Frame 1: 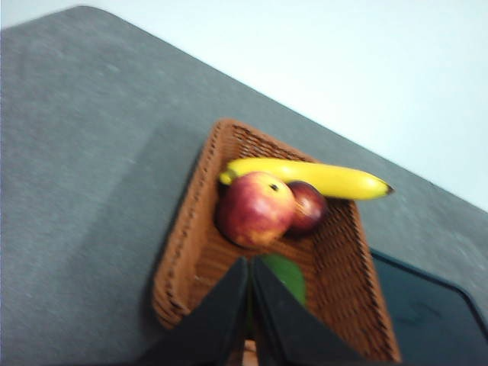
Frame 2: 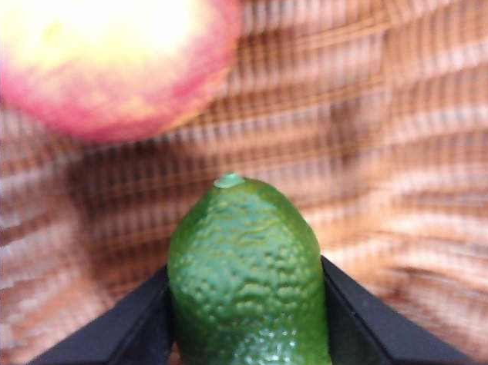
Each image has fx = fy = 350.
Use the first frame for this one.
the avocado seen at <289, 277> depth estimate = 266 millimeters.
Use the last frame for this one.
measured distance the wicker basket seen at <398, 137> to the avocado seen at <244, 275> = 96 millimeters.
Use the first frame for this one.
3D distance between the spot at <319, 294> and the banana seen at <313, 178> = 129 millimeters.
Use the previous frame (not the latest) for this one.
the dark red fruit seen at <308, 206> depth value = 362 millimeters.
